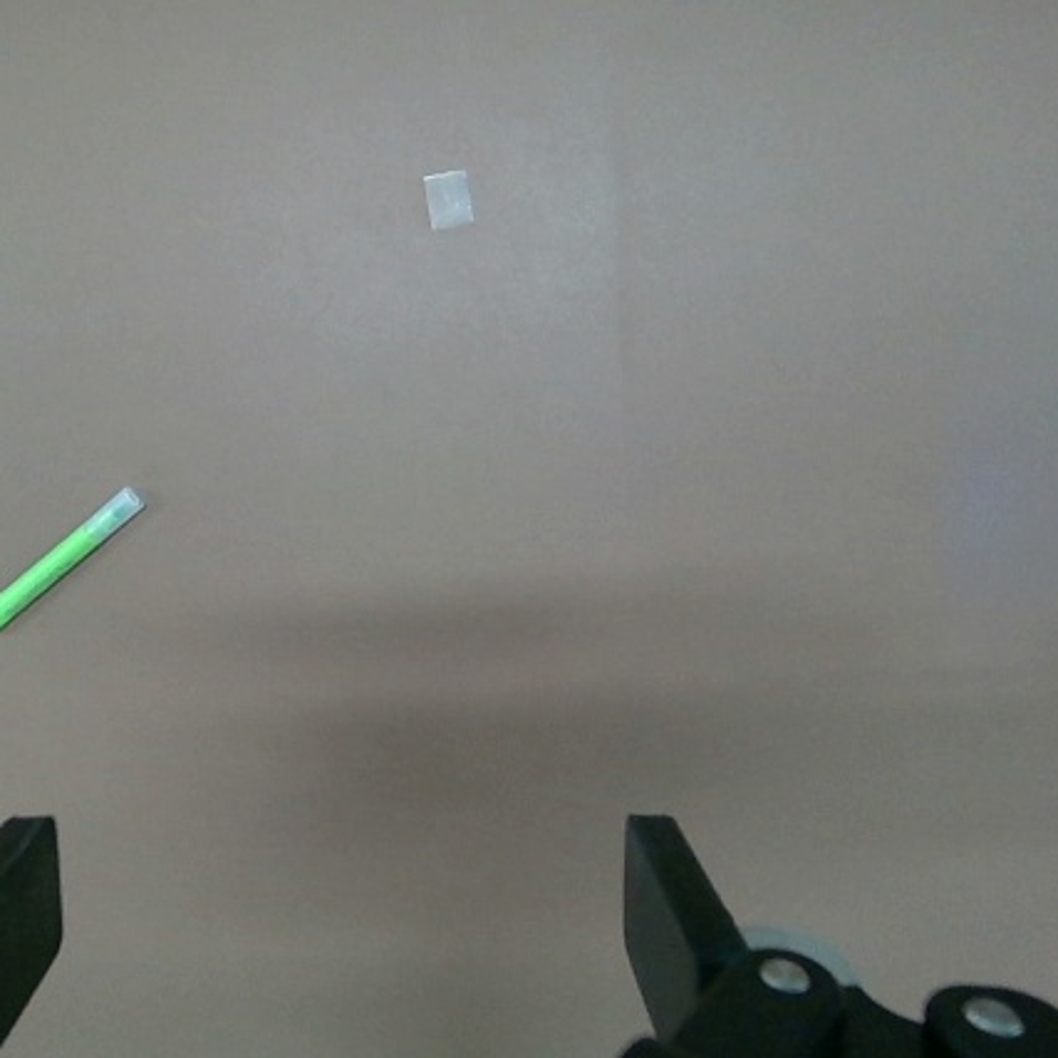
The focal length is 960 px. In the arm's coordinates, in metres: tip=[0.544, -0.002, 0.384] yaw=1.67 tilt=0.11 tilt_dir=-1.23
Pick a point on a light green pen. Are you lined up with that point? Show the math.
Light green pen: pixel (125, 506)
Where the gripper would land: (461, 503)
Gap right in the picture ≈ -0.198 m
Gap up in the picture ≈ 0.000 m
Picture right, in the arm's axes = (cos(yaw), sin(yaw)) = (cos(1.67), sin(1.67)) = (-0.099, 0.995)
Picture up, in the arm's axes = (-sin(yaw), cos(yaw)) = (-0.995, -0.099)
Move = gap right × picture right + gap up × picture up = -0.198 × (-0.099, 0.995) + 0.000 × (-0.995, -0.099) = (0.020, -0.197) m
New position = tip + move = (0.544, -0.002) + (0.020, -0.197) = (0.564, -0.199) m
Distance to move = √(0.020² + (-0.197)²) = 0.198 m
Lined up (within 0.02 m)? 0.198 ≥ 0.02, so no
